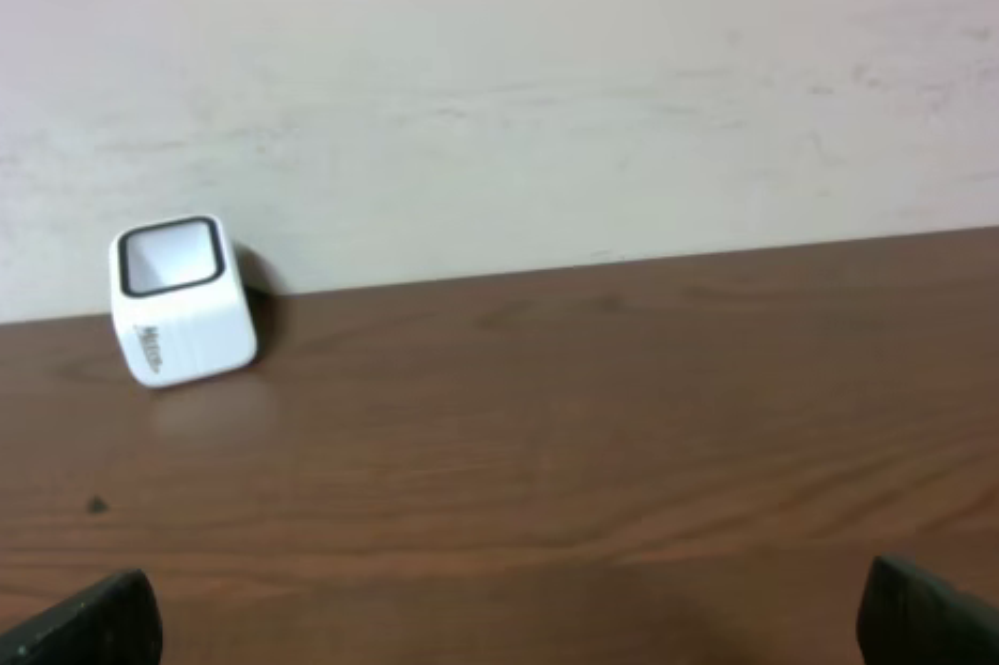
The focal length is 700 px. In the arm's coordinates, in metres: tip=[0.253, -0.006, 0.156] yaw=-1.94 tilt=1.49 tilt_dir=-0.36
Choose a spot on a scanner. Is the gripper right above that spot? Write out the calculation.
Scanner: at (182, 302)
Spot straight below the gripper: below the image
Error right in the image ≈ -0.227 m
Error up in the image ≈ 0.363 m
Image right, in the arm's axes = (cos(yaw), sin(yaw)) = (cos(-1.94), sin(-1.94)) = (-0.361, -0.933)
Image up, in the arm's axes = (-sin(yaw), cos(yaw)) = (0.933, -0.361)
Move = error right × image right + error up × image up = -0.227 × (-0.361, -0.933) + 0.363 × (0.933, -0.361) = (0.421, 0.081) m
Target = tip + move = (0.253, -0.006) + (0.421, 0.081) = (0.674, 0.075) m
Distance to move = √(0.421² + 0.081²) = 0.429 m
Lined up (within 0.02 m)? 0.429 ≥ 0.02, so no
